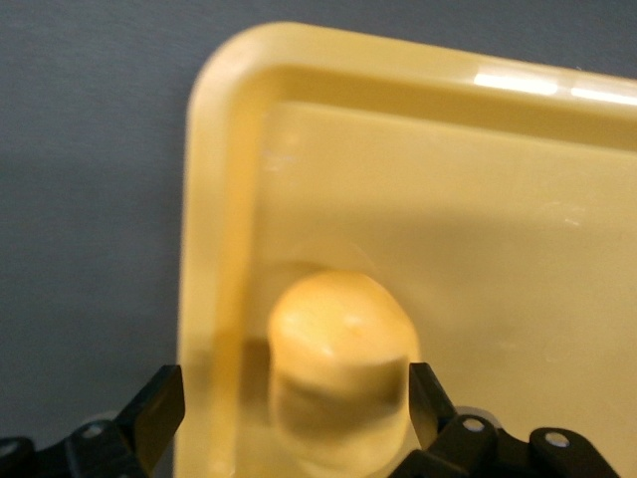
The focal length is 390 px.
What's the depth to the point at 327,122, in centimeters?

17.6 centimeters

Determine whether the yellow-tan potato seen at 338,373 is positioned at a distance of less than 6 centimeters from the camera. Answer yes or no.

no

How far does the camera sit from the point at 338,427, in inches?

6.0 inches

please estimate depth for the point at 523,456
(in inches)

3.9 inches

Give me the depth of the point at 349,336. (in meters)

0.148 meters

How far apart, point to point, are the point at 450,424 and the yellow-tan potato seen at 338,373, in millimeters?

50 millimeters

